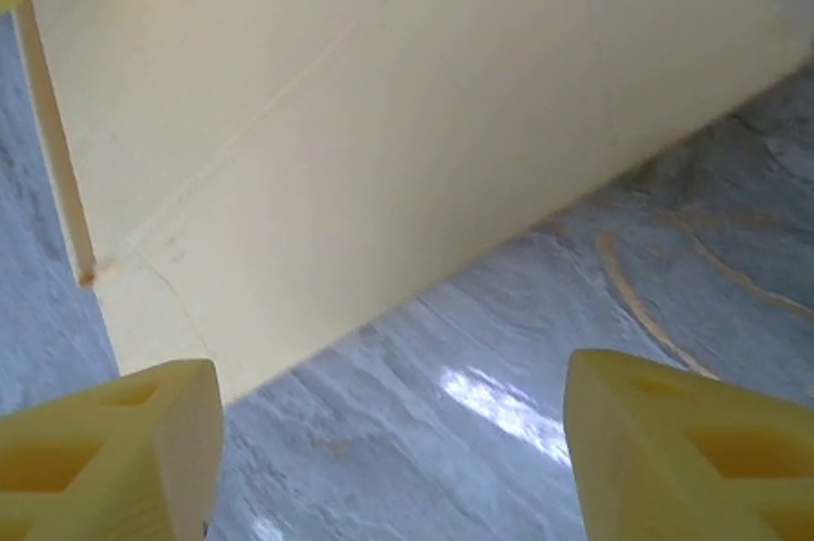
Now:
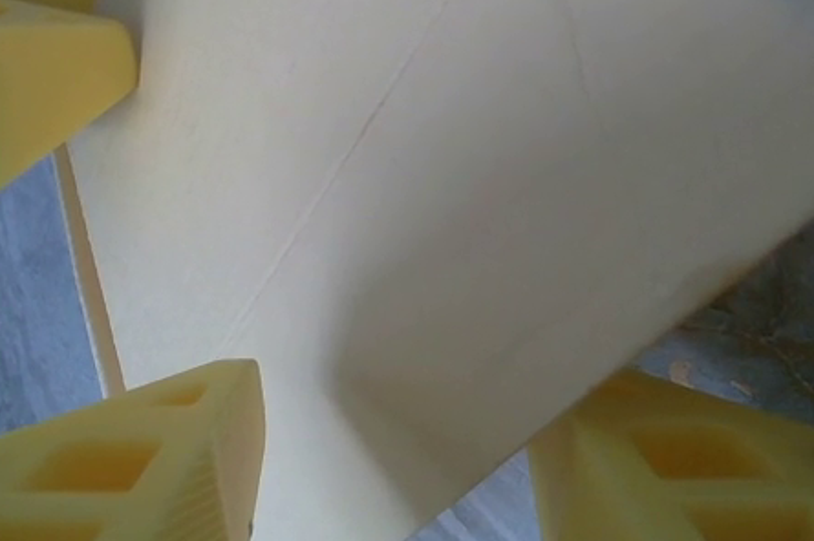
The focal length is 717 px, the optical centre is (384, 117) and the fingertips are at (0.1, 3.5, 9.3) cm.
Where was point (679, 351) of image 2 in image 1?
[605, 225]
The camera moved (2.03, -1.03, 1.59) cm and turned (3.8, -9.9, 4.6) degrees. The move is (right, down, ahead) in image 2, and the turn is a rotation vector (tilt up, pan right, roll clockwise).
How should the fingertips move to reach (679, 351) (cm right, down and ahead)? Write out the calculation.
Same point in image 1: (605, 225)
Lens distortion: small
Corrected for the turn = (605, 225) rotated by (-3.8, 9.9, -4.6) degrees = (764, 259)
Shift in y = 259 - 351 = -92 px
Pixels from centre = 259 - 117 = 142 px
Depth = (focal length * move down - pixels from centre * move ahead) / shift = (717 * (-1.03) - 142 * 1.59) / (-92) = (-738.51 - 225.78) / (-92) = -964.29 / (-92) = 10.5 cm
Right of the camera = (x - centre x) * depth / focal length = (679 - 384) * 10.5 / 717 = 4.3 cm
Down from the camera = (y - centre y) * depth / focal length = (351 - 117) * 10.5 / 717 = 3.4 cm
Offset = (right, down, depth) - fingertips = (4.3, 3.4, 10.5) - (0.1, 3.5, 9.3) = (4.2, -0.1, 1.2) cm
Would closing now pinch that exact spot? maybe
